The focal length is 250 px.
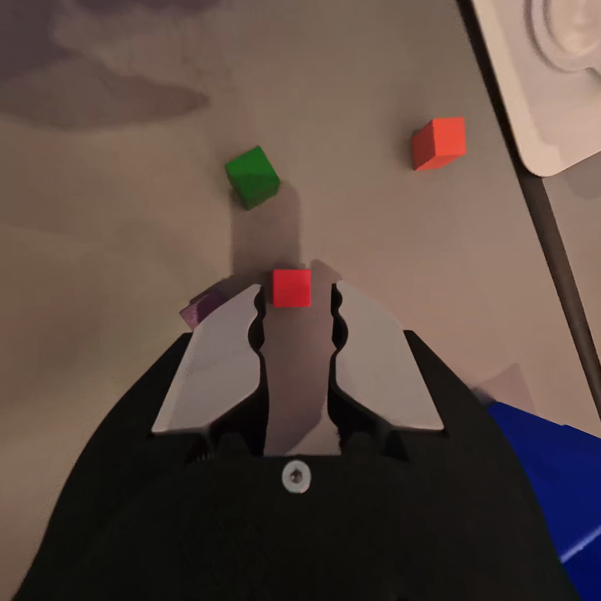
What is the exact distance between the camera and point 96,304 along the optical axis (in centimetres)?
16.8

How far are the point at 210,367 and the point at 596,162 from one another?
0.38 metres

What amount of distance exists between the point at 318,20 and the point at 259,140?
96mm

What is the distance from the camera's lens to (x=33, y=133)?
0.15m

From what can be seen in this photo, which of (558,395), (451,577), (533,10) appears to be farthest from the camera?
(558,395)

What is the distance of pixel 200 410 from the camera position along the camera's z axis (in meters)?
0.07

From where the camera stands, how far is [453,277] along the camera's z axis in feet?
0.71

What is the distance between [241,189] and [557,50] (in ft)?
0.95

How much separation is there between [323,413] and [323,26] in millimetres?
291

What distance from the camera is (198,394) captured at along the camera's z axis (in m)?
0.07

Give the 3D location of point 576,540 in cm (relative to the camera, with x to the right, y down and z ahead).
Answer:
(13.9, 12.1, 12.7)

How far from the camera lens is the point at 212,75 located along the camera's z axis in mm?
171

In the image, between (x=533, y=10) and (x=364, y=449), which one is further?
(x=533, y=10)

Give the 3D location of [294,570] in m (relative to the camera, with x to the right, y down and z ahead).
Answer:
(-0.001, 0.042, 0.039)

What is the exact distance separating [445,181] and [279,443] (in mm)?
253

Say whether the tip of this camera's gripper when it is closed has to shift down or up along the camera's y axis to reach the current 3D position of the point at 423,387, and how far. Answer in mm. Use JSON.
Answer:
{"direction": "down", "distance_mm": 32}

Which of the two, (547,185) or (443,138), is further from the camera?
(547,185)

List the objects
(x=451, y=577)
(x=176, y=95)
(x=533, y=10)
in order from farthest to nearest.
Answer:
(x=533, y=10) > (x=176, y=95) > (x=451, y=577)

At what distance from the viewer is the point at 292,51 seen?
0.18m

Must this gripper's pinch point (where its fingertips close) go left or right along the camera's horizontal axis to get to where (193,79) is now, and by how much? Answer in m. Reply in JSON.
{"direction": "left", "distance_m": 0.070}

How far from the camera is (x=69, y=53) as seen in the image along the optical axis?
0.15 m

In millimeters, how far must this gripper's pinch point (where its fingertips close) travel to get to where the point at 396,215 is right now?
116

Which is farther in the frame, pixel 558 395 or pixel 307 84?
pixel 558 395

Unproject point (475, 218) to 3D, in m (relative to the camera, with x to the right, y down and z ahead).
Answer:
(0.151, -0.071, 0.217)

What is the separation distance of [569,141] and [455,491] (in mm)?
325

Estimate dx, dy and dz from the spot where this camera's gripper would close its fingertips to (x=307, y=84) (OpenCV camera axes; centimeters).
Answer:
(0.6, -15.1, 3.7)

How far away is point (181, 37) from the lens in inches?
6.52
